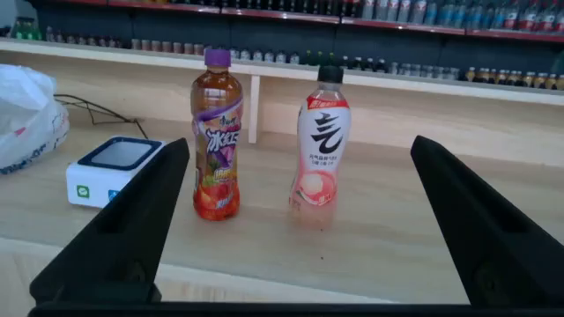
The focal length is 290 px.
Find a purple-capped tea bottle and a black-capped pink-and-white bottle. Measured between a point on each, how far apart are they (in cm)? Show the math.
Purple-capped tea bottle: at (217, 133), depth ≈ 33.4 cm
Black-capped pink-and-white bottle: at (322, 147), depth ≈ 34.6 cm
Difference in the image plane ≈ 12.5 cm
Depth difference = 34.6 − 33.4 = 1.2 cm
Total distance = √(difference in the image plane² + depth difference²) = √(12.5² + 1.2²) = 12.6 cm
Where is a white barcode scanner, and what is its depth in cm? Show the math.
Location: (114, 169)
Edge pixels: (70, 203), (133, 138)
Size in the image = √((133 − 70)² + (203 − 138)²) = 91 px
Real size ≈ 12.5 cm
Distance from the camera = focal length × real size / size in the image = 290 × 12.5 / 91 = 39.8 cm
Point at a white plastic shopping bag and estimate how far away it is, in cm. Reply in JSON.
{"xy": [28, 119], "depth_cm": 52.7}
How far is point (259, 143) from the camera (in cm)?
65.5
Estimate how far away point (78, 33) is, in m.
2.03
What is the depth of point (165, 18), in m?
1.96
